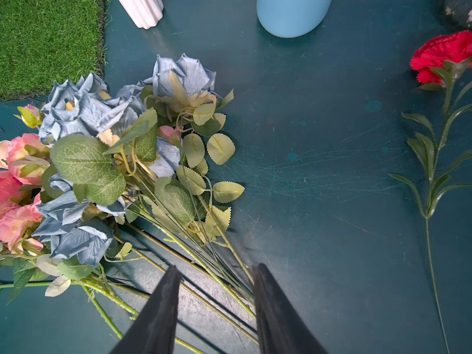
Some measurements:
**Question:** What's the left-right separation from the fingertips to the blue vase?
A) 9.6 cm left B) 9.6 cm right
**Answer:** B

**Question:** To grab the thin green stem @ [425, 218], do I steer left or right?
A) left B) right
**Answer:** B

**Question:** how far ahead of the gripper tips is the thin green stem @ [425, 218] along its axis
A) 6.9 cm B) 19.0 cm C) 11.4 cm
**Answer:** C

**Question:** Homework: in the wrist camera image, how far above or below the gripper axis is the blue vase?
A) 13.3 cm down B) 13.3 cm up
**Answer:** B

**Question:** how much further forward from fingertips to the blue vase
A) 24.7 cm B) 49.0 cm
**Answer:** A

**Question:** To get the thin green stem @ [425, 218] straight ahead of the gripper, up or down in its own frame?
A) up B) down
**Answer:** B

